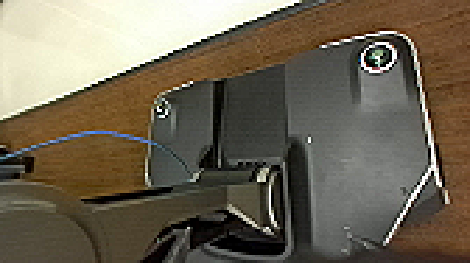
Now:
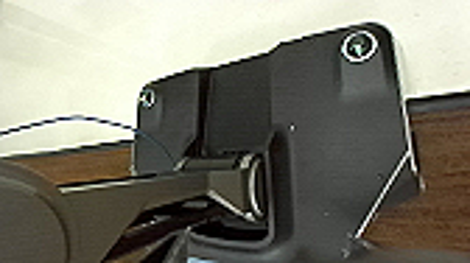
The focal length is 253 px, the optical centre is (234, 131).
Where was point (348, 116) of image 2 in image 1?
[367, 128]
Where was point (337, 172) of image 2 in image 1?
[357, 185]
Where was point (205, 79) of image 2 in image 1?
[219, 90]
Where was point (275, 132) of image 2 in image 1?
[292, 144]
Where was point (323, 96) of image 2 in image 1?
[341, 108]
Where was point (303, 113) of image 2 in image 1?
[321, 125]
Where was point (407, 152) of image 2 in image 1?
[430, 167]
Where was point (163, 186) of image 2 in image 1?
[185, 201]
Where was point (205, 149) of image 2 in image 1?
[221, 160]
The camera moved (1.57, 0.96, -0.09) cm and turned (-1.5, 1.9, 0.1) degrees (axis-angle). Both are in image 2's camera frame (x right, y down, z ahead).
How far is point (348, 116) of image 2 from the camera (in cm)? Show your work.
In image 1: (367, 128)
Lens distortion: small
Corrected for the turn = (367, 128) rotated by (1.5, -1.9, -0.1) degrees = (357, 121)
Shift in x = 357 - 348 = 9 px, too small to triangulate
Depth: about 44.6 cm
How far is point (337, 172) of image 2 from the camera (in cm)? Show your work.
In image 1: (357, 185)
Lens distortion: small
Corrected for the turn = (357, 185) rotated by (1.5, -1.9, -0.1) degrees = (346, 177)
Shift in x = 346 - 337 = 9 px, too small to triangulate
Depth: about 43.6 cm
